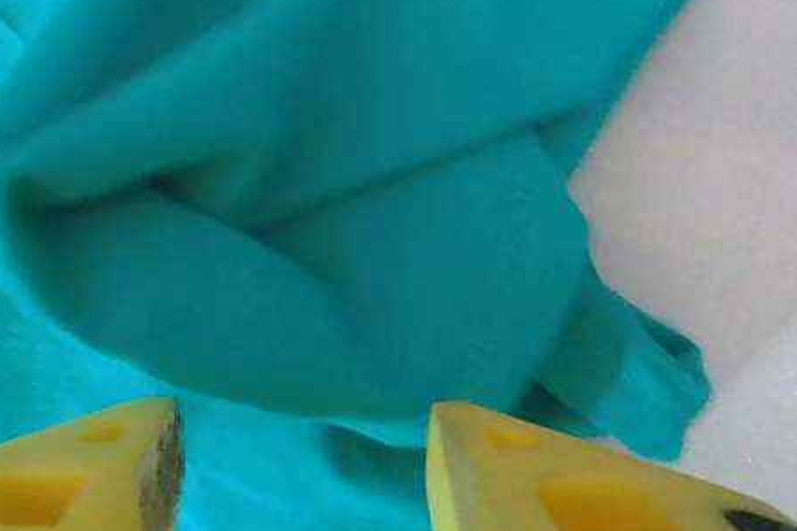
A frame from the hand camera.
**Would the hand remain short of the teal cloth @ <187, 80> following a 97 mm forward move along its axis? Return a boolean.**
false

